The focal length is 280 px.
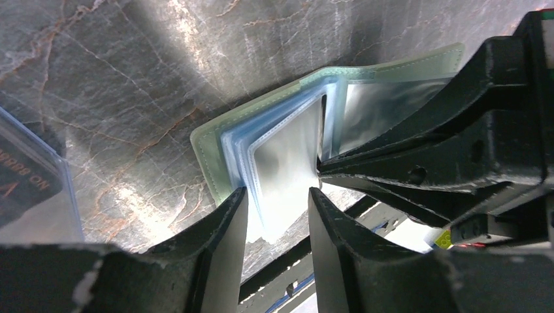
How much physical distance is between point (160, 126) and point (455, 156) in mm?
113

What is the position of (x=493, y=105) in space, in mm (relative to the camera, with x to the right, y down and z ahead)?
(73, -18, 97)

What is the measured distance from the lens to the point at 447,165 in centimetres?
10.5

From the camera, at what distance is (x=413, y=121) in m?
0.13

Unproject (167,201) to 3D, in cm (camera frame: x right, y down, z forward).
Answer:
(-5.6, 2.1, 13.9)

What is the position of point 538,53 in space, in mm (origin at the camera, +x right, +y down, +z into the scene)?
(79, -32, 87)

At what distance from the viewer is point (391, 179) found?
13.5cm

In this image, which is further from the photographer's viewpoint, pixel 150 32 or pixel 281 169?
pixel 281 169

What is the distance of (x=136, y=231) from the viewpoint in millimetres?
139

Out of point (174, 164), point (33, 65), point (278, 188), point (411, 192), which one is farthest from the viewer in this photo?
point (278, 188)

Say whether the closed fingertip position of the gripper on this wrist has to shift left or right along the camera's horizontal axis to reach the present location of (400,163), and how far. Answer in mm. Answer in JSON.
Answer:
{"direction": "right", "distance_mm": 57}

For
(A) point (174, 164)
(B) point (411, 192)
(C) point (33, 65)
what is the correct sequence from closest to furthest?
(C) point (33, 65)
(A) point (174, 164)
(B) point (411, 192)

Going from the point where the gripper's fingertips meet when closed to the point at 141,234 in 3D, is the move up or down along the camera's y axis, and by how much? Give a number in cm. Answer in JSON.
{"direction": "down", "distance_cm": 2.0}

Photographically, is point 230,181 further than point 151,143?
Yes

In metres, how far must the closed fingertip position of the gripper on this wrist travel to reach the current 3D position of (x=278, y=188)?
0.02

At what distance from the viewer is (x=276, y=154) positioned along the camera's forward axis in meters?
0.15

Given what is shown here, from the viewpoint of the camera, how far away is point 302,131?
0.506ft

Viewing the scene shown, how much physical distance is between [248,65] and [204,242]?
0.08m

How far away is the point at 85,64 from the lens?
87 mm

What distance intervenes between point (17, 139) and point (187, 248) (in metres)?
0.06

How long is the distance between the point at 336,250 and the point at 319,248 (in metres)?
0.03

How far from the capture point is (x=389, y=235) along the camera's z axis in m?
0.42

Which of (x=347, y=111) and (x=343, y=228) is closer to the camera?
(x=343, y=228)

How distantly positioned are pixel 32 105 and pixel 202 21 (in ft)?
0.19

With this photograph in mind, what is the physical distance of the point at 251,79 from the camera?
0.13m

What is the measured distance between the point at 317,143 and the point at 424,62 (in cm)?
7.6

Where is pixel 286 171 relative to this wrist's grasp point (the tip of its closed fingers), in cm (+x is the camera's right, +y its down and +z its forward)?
(0.5, -1.0, 1.7)
